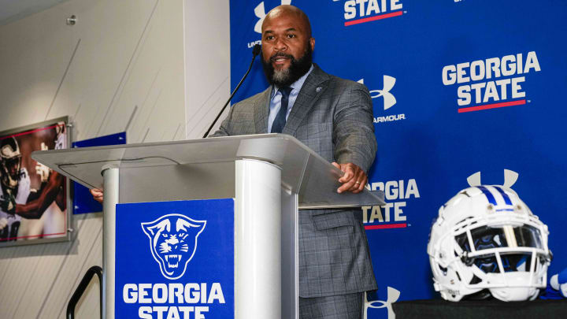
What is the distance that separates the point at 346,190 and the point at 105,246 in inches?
25.6

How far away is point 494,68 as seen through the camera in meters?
3.23

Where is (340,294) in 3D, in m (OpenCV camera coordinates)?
(0.19, 0.46, 2.18)

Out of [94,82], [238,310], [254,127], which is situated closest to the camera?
[238,310]

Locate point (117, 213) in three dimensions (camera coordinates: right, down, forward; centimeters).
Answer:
(-42, 13, 162)

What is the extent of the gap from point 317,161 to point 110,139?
3.07 meters

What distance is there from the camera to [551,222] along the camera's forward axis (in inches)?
117

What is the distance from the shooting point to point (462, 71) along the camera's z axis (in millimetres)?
3332

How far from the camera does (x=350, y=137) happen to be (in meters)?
2.16

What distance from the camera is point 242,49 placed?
4.24 m

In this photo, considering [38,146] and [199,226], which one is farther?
[38,146]

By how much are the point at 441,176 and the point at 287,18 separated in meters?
1.19

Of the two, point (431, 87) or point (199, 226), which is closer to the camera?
point (199, 226)

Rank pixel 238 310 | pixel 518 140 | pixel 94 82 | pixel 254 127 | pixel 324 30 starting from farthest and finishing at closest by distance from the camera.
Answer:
pixel 94 82
pixel 324 30
pixel 518 140
pixel 254 127
pixel 238 310

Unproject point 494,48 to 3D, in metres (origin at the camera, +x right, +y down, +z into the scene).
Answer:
(1.06, -0.56, 3.25)

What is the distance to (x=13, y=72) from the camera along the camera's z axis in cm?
529

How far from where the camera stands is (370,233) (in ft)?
11.7

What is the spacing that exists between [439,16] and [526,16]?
46 centimetres

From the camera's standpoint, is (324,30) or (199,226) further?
(324,30)

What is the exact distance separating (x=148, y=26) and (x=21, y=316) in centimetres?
246

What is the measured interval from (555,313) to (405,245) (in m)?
2.23

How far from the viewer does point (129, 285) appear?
1.57 m

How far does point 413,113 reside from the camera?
3467mm
